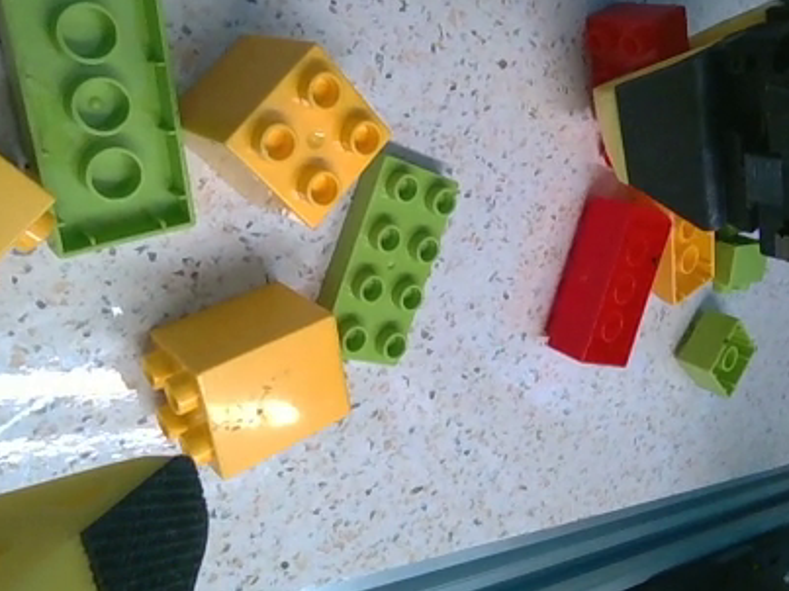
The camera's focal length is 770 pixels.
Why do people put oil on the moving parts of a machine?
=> Oil reduces friction and wear so the parts move smoothly.
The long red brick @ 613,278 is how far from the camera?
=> Around 0.298 meters
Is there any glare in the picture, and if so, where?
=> Yes, on the left side
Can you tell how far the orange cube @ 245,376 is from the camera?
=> Around 0.187 meters
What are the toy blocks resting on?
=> They are lying on a pale, shiny, flat surface.
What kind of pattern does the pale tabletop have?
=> Small scattered speckles
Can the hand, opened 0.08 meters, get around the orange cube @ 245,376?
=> Yep
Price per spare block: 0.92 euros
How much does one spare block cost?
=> 0.92 euros
